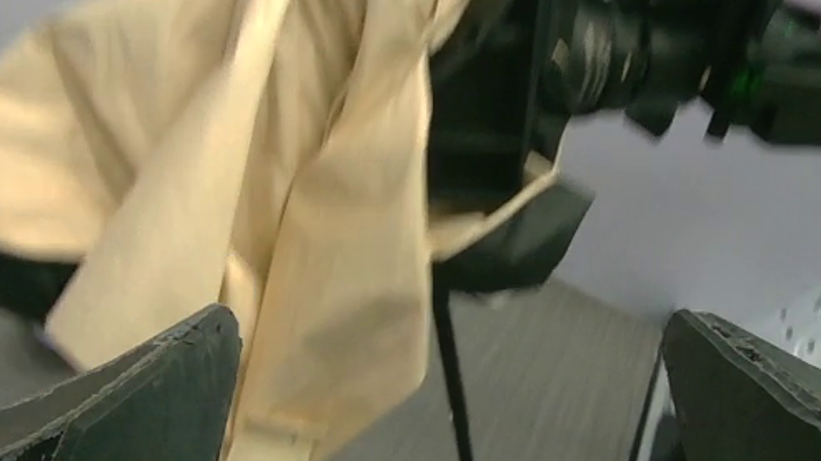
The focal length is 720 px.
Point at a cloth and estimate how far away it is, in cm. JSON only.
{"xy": [177, 147], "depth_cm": 20.1}
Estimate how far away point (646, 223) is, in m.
0.83
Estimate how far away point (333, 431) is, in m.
0.24
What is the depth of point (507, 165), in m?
0.27
